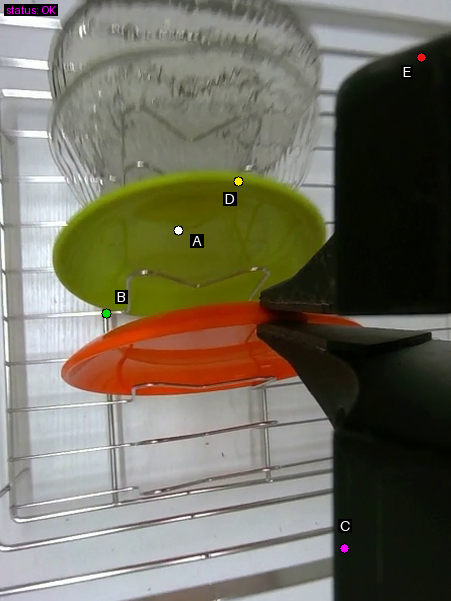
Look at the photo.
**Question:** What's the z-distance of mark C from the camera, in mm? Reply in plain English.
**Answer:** Mark C appears at a camera distance of 34 mm.

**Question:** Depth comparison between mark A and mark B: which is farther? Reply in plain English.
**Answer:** Looking at mark A and mark B, the one further back is mark B.

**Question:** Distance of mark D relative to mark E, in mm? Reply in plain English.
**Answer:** As the crow flies, mark E to mark D is 141 mm.

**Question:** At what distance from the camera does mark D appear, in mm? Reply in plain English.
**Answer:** The camera is separated from mark D by 167 mm.

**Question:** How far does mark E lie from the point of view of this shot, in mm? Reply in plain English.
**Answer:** The camera sees mark E at a depth of 30 mm.

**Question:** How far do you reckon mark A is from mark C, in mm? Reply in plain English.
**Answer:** From mark A to mark C it is 174 mm.

